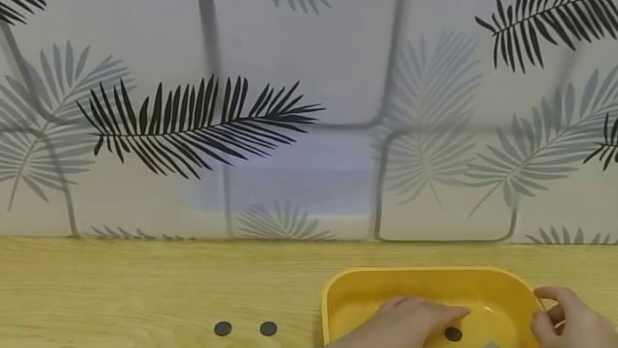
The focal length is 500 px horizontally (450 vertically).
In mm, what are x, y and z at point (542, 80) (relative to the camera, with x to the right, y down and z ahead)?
(262, -115, 557)

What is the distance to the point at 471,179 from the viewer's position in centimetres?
64.3

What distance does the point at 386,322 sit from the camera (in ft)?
1.60

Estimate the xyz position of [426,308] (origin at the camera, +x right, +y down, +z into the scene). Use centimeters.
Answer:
(12.2, 15.4, 50.8)

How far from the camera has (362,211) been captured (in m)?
0.66

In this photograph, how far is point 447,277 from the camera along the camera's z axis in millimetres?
585

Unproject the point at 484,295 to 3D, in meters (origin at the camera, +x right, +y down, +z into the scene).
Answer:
(0.210, 0.161, 0.585)

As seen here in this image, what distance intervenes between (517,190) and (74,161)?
0.56m

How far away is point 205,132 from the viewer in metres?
0.60

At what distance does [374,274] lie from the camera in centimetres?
57.6

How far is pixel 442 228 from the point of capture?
2.232 feet

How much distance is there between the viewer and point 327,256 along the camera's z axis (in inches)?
26.83

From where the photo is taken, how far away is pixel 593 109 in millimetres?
573

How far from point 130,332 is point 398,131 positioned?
403 millimetres
